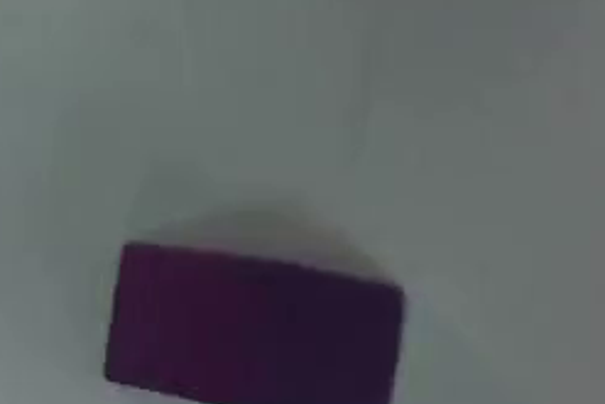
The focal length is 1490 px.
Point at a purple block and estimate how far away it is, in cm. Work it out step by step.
Location: (258, 336)
Edge pixels: (114, 312), (397, 359)
Apparent span = sqrt((397 - 114)**2 + (359 - 312)**2) = 287 px
True span ~ 5.7 cm
Distance from the camera = focal length * true span / apparent span = 1490 * 5.7 / 287 = 29.6 cm
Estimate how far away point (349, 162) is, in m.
0.304
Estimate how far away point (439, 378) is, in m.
0.303
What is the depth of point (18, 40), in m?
0.306
